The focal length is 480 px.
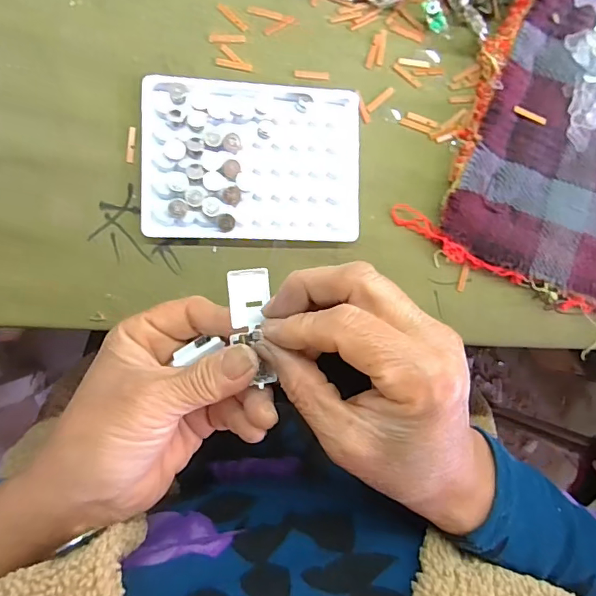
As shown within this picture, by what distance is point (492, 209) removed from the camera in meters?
0.307

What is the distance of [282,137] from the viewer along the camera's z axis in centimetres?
29.8

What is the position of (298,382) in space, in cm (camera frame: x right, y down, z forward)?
(0.0, 3.7, 21.0)

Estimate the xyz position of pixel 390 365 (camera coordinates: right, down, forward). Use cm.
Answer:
(3.5, 2.5, 18.1)

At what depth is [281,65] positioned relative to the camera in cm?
30.2

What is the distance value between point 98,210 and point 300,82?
0.147 metres

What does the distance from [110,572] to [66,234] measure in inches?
7.01

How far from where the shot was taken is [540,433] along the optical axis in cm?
94.4

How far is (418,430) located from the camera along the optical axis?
0.619 feet

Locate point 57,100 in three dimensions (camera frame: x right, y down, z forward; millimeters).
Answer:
(-138, -113, 276)

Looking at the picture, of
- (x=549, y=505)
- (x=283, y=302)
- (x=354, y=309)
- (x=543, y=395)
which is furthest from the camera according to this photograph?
(x=543, y=395)

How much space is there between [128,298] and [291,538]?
0.163m

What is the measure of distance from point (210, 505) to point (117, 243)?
0.170 m

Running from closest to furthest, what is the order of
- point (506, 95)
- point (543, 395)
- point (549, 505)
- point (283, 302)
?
point (283, 302), point (549, 505), point (506, 95), point (543, 395)

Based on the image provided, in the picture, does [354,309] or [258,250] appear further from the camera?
[258,250]

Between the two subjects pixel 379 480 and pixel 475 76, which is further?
pixel 475 76

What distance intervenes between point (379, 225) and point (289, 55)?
12.1cm

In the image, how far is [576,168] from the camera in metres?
0.321

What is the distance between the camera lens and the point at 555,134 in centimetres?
31.7

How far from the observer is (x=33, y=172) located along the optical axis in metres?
0.275

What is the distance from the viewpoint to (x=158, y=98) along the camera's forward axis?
0.922ft

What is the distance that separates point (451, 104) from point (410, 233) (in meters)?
0.093

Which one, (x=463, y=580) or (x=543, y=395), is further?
(x=543, y=395)
